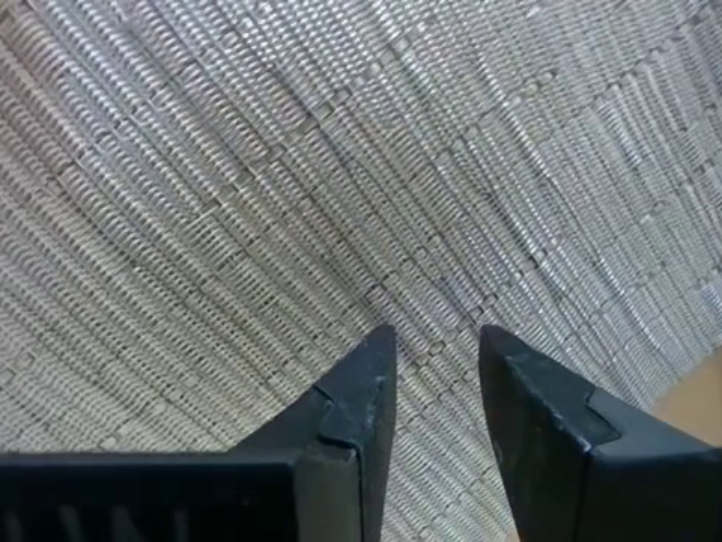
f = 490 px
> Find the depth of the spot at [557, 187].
The depth of the spot at [557, 187] is 11.2 cm.
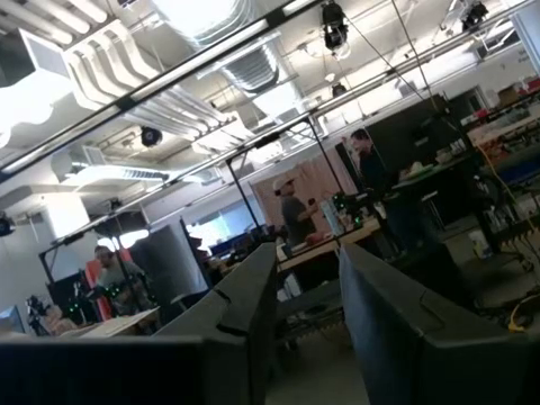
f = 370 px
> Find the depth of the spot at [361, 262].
The depth of the spot at [361, 262] is 9.0 cm.
